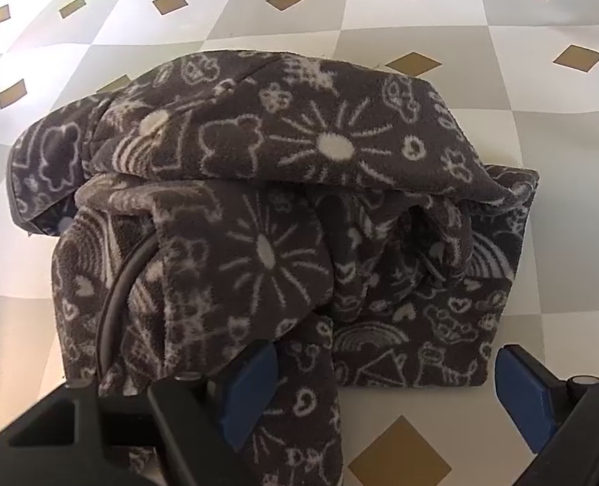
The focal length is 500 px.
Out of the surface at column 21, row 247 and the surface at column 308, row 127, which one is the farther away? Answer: My answer is the surface at column 21, row 247.
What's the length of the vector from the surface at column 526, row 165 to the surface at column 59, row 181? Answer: 32.4 cm
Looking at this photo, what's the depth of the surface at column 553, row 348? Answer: 27.3 cm or so.
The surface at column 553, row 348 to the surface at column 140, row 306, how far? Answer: Just about 23.4 cm.
